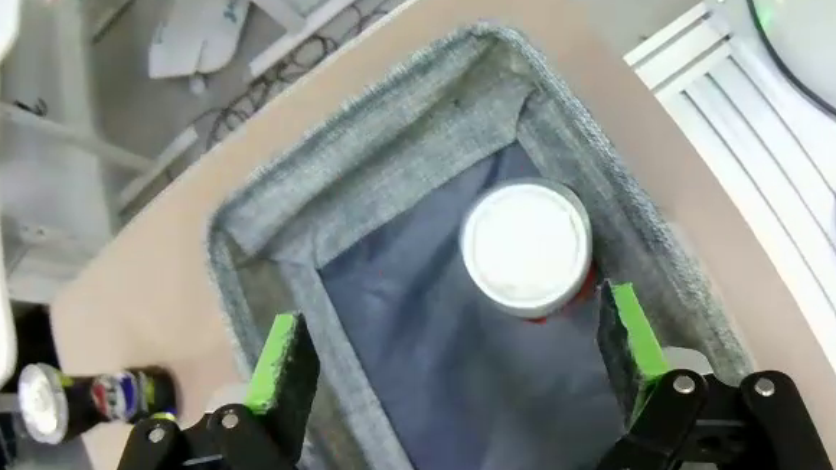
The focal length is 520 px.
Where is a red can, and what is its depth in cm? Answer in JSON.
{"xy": [525, 247], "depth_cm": 18.6}
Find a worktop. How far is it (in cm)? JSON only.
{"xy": [144, 281], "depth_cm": 40.9}
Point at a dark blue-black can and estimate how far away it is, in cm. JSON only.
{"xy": [107, 395], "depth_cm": 30.3}
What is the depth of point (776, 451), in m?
0.072
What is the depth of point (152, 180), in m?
1.643
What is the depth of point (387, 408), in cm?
30.3
